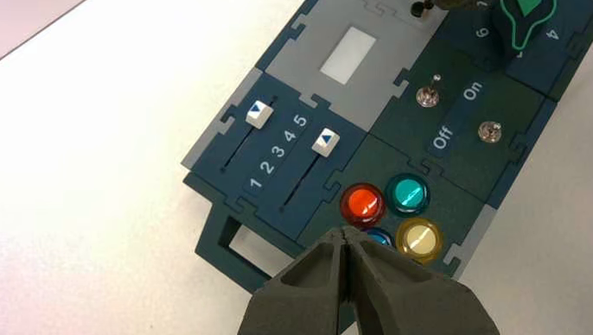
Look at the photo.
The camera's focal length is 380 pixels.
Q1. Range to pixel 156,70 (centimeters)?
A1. 42.5

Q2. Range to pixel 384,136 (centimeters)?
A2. 28.5

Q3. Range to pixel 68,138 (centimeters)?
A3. 41.6

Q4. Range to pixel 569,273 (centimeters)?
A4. 32.0

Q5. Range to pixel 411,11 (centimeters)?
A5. 31.0

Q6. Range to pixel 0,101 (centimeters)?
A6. 43.8

